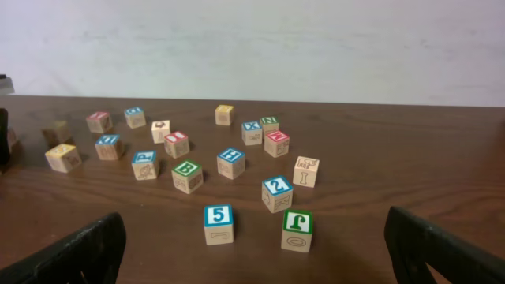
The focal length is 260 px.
If the cube located at (297, 224) is struck on the side facing away from the block located at (218, 214), which way does it get knocked from the camera's view, left or right? Answer: Left
To close the sideways distance to the cube located at (297, 224), should the arm shift right or left as seen by the wrist camera? Answer: Right
